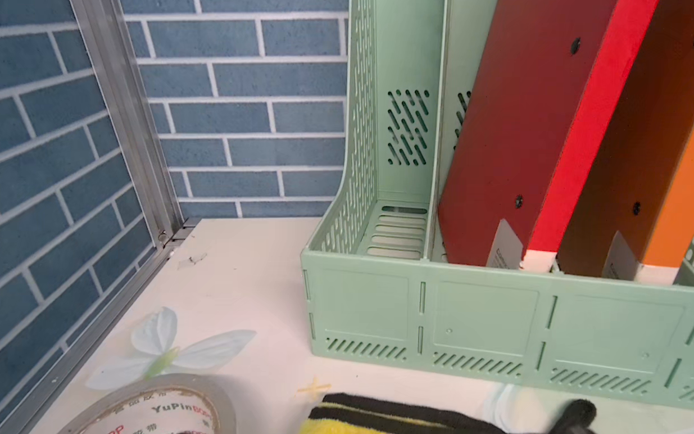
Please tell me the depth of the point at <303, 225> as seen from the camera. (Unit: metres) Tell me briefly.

The depth is 0.470 meters.

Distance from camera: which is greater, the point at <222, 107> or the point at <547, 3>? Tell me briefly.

The point at <222, 107>.

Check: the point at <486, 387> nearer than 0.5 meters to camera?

Yes.

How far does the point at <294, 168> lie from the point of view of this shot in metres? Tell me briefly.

About 0.500 meters.

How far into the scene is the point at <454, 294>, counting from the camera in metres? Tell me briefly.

Close to 0.236 meters.

